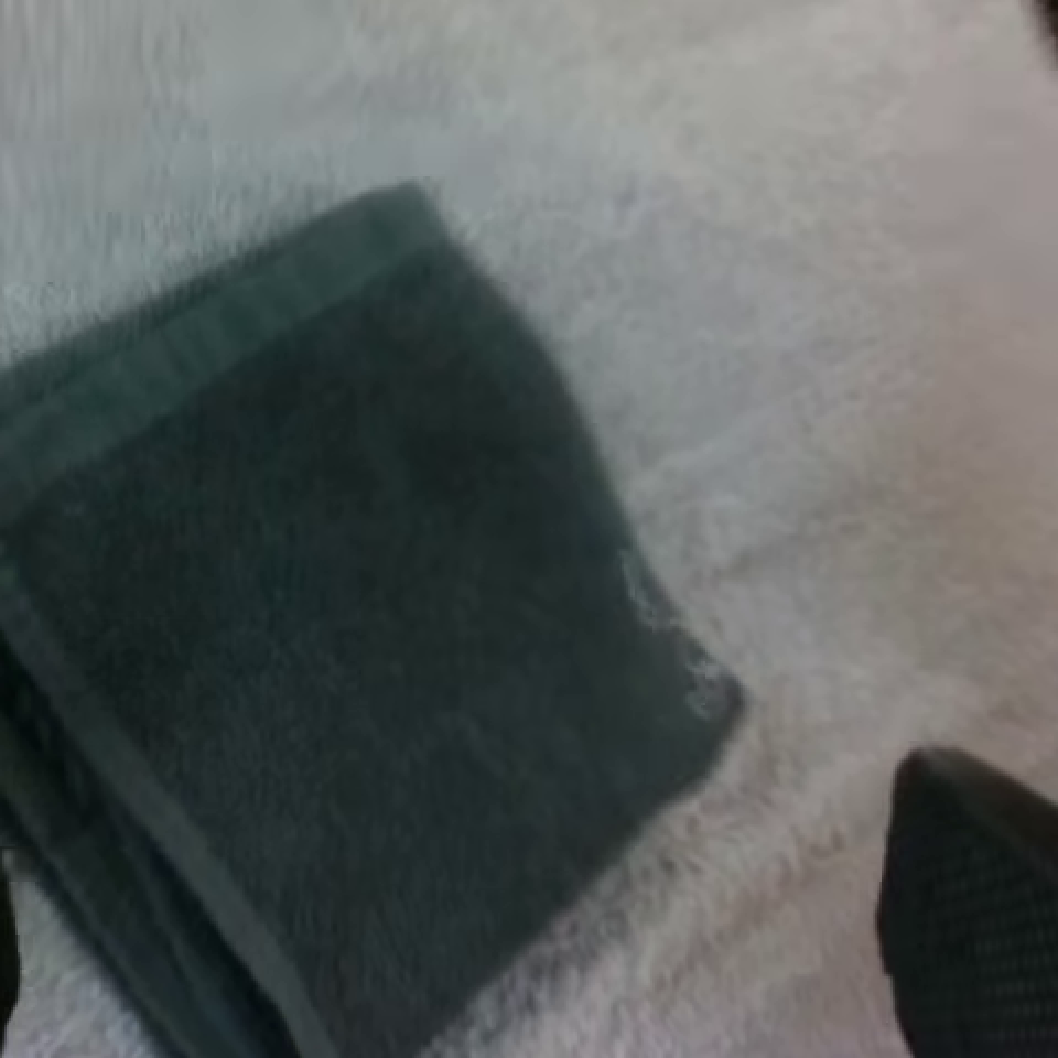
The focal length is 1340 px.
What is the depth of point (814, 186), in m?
0.407
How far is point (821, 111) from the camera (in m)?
0.419
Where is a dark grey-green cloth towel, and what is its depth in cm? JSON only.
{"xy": [267, 596], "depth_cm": 27.0}
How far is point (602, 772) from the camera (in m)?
0.305
